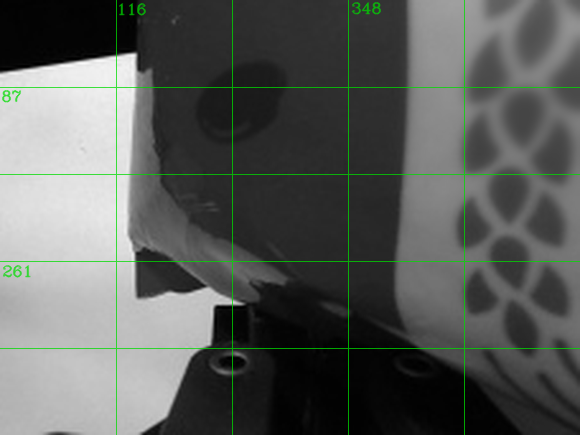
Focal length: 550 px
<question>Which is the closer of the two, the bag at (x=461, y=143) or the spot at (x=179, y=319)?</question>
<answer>The bag at (x=461, y=143).</answer>
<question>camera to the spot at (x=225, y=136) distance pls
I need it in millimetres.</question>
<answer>67 mm.</answer>
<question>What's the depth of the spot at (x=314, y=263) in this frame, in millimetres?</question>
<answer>67 mm.</answer>
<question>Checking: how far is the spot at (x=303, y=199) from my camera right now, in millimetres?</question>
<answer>64 mm.</answer>
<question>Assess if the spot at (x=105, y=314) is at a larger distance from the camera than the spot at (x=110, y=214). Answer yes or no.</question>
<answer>No.</answer>
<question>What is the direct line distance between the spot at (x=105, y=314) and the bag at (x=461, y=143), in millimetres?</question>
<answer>194 mm.</answer>
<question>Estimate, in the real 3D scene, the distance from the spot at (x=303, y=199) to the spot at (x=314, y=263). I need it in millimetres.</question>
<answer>8 mm.</answer>
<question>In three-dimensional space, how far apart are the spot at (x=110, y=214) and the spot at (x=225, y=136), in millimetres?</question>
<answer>219 mm.</answer>
